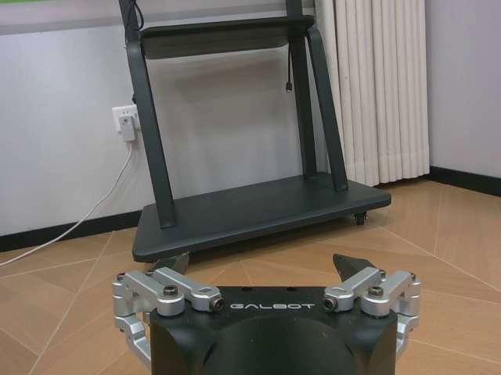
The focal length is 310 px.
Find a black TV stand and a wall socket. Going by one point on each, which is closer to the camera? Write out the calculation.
Black TV stand: pixel (202, 222), depth ≈ 82.4 cm
Wall socket: pixel (127, 109), depth ≈ 104.3 cm
Depths: 82.4 < 104.3
Closer: black TV stand
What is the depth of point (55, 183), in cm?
105.4
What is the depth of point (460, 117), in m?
1.021
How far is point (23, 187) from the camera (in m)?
1.035
